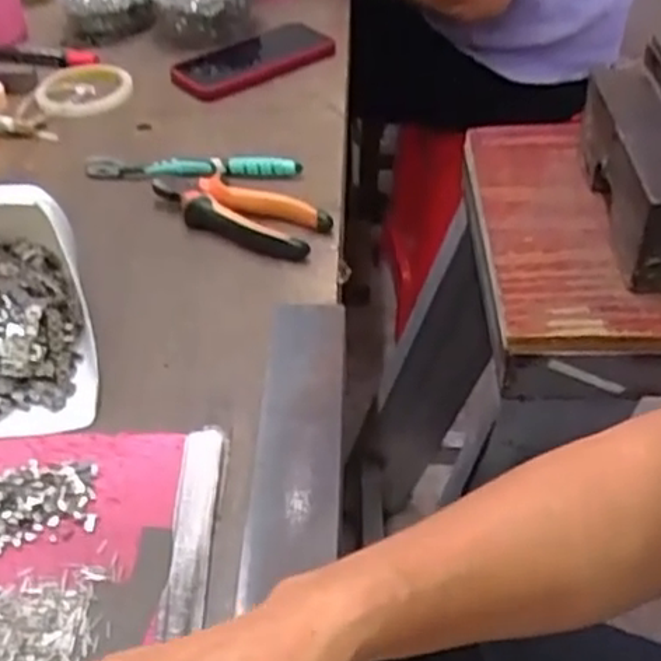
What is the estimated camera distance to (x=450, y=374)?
1.070 meters

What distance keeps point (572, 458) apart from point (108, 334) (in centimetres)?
32.0

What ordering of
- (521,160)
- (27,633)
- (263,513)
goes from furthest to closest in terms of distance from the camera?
(521,160)
(263,513)
(27,633)

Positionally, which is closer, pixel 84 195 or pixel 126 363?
pixel 126 363

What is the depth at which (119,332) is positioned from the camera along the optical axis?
0.576 metres

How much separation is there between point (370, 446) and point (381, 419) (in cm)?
5.6

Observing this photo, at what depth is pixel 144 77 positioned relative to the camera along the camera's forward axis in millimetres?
858

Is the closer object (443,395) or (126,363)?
(126,363)

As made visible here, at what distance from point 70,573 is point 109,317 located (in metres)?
0.210

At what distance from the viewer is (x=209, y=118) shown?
0.808 m

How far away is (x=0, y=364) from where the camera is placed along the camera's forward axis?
51.4 centimetres

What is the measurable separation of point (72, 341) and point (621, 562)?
348 mm

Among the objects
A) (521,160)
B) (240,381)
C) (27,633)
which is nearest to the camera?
(27,633)

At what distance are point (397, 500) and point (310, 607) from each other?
3.160 ft

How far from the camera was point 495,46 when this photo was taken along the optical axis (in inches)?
45.59

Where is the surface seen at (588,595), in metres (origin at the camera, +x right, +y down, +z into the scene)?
(0.109, 0.113, 0.372)

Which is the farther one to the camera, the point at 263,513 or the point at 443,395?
the point at 443,395

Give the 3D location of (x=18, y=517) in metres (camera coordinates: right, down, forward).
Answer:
(-0.166, 0.100, 0.442)

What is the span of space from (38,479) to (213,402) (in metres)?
0.119

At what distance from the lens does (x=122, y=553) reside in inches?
16.98

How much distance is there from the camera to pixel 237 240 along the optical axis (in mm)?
641

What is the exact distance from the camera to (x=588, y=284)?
2.128 ft

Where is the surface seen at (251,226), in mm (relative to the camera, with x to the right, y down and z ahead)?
(-61, -80, 643)
